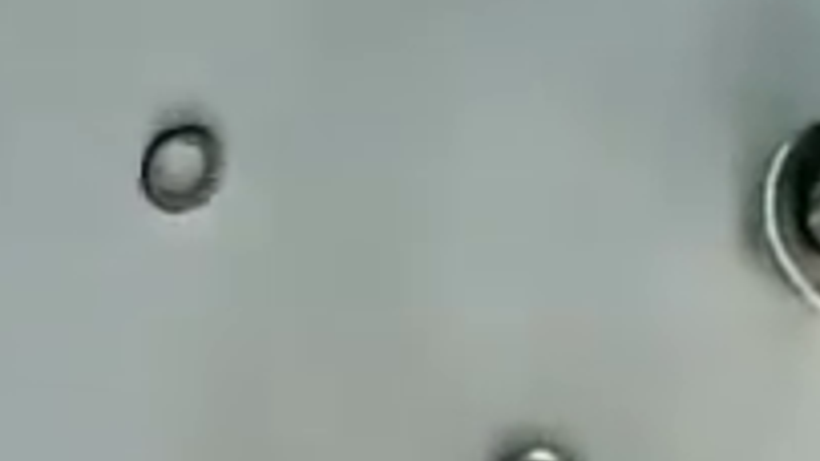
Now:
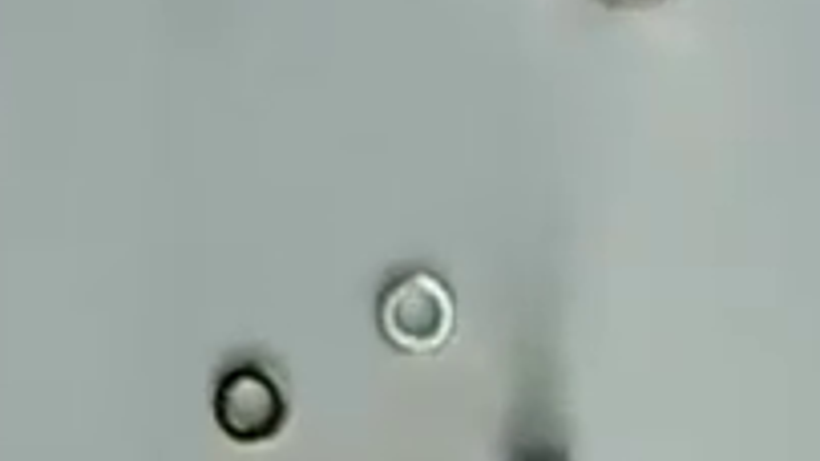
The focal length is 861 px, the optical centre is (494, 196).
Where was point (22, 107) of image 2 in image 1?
[4, 443]
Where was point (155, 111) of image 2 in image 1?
out of view
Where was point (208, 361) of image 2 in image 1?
out of view
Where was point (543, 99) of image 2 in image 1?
[714, 459]
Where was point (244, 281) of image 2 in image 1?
out of view
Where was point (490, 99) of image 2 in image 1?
out of view
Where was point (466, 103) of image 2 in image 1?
out of view
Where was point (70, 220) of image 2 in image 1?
out of view
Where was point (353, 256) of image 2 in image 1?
out of view
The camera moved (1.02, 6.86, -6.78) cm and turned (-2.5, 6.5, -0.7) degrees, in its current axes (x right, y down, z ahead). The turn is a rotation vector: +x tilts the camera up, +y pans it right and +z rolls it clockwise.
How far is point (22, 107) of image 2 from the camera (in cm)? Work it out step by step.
Same point in image 1: (4, 443)
Lens distortion: too large to triangulate
Depth ≈ 21.2 cm
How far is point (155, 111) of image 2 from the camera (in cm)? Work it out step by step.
Same point in image 1: out of view, so can't triangulate
Depth ≈ 21.5 cm
